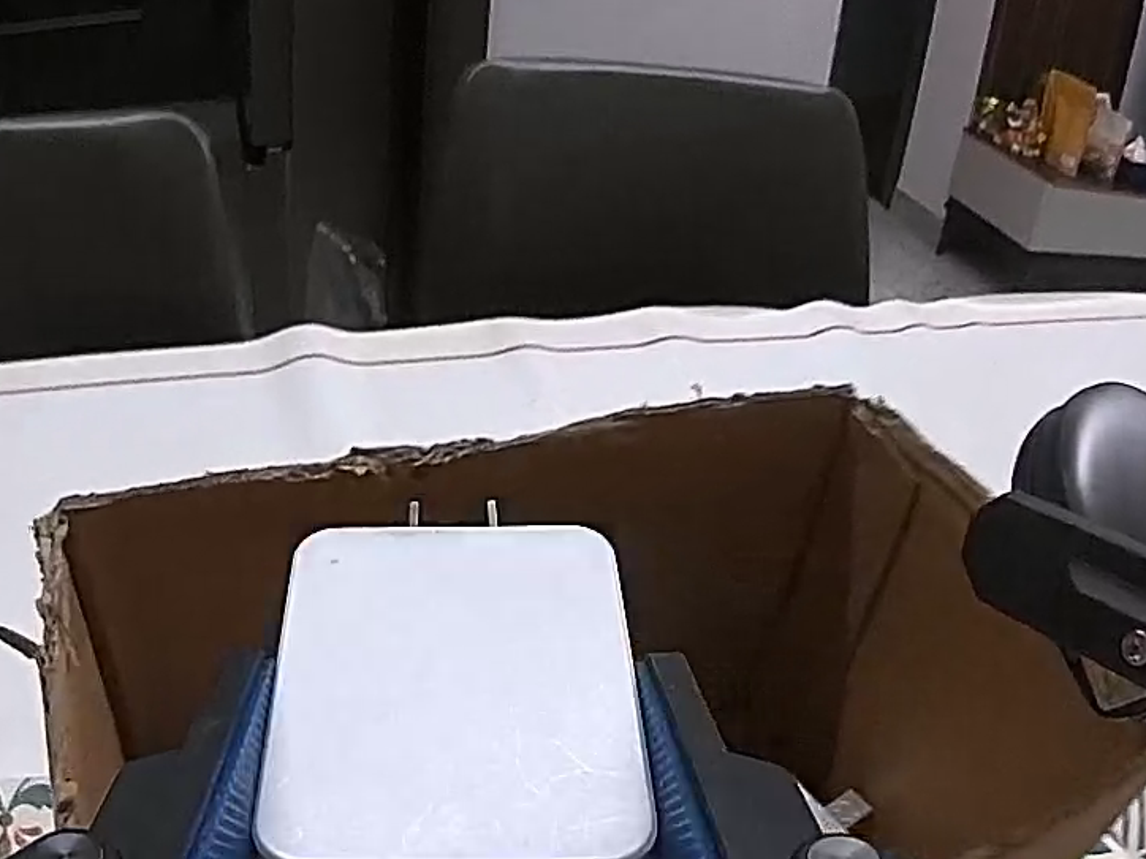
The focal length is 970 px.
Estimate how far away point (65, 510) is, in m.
0.208
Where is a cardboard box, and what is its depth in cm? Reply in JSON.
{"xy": [784, 538], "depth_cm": 29.5}
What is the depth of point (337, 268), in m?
1.689
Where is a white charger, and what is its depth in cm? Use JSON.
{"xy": [450, 766], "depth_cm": 10.1}
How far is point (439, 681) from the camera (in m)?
0.109
